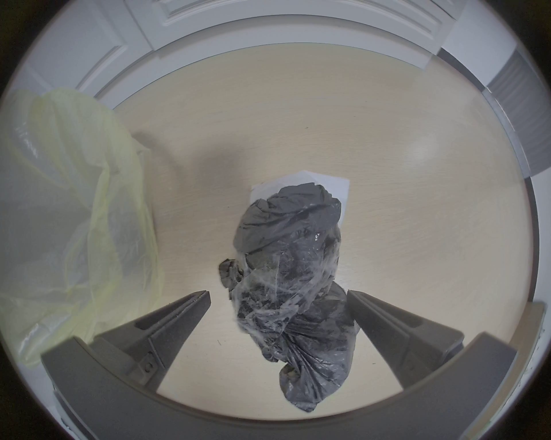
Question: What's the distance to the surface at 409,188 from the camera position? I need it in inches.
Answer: Around 6.1 in.

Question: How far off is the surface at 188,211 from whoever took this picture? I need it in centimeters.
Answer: Around 16.5 cm.

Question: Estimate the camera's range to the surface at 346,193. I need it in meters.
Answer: Around 0.156 m.

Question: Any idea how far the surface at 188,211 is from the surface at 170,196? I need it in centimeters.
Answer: Around 3.9 cm.

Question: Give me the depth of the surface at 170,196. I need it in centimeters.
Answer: Around 17.0 cm.

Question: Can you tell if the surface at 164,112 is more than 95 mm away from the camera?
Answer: Yes.

